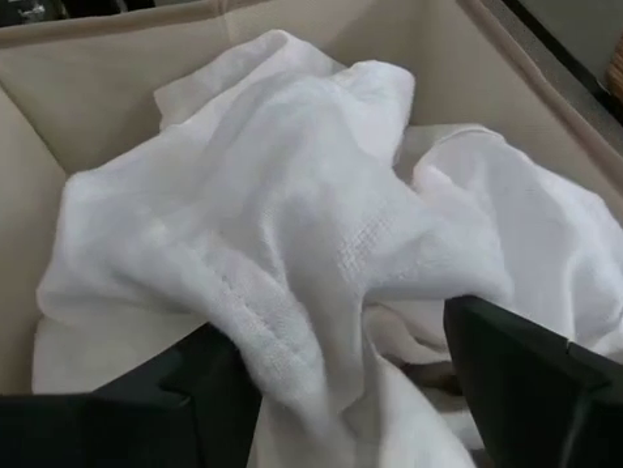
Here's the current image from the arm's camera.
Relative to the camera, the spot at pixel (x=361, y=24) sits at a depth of 0.27 meters.
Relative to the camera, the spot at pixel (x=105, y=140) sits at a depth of 0.27 meters.
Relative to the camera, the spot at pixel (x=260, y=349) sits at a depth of 0.09 meters.
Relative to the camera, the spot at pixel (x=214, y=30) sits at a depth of 0.24 meters.
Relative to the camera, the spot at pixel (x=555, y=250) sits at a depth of 0.14 meters.
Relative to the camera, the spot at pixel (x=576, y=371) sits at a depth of 0.06 meters.
